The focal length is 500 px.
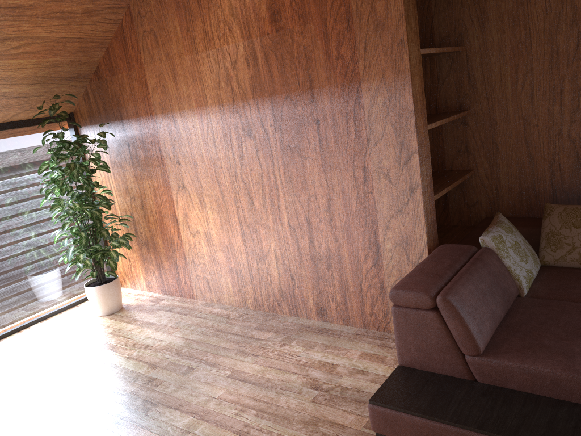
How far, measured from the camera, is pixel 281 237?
322cm

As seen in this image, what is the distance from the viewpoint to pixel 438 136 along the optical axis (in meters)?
3.29

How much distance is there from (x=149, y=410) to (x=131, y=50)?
2.41 meters

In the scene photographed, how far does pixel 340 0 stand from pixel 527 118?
4.30 ft

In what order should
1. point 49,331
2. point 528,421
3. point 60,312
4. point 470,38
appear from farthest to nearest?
point 60,312
point 49,331
point 470,38
point 528,421

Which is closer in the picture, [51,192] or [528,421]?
[528,421]

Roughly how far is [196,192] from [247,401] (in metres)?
1.61

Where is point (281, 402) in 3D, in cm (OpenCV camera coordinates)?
(-8, 88, 243)

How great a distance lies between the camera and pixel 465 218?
3346 mm

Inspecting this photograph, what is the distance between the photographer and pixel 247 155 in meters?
3.18

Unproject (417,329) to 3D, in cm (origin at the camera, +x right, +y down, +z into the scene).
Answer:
(51, 46, 214)

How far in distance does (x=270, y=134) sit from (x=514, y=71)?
1.47 metres

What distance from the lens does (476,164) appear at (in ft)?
10.5

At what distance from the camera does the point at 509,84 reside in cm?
296

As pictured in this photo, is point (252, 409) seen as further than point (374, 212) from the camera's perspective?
No

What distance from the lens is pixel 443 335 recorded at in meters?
2.08

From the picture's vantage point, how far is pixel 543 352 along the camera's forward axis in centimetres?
194

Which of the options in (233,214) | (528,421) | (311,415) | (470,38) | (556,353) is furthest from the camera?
(233,214)

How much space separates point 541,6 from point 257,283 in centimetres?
238

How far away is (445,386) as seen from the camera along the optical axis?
204cm

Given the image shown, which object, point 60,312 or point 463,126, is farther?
point 60,312

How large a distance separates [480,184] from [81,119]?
315 centimetres

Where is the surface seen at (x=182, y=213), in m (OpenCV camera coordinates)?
(-0.86, -0.06, 3.72)
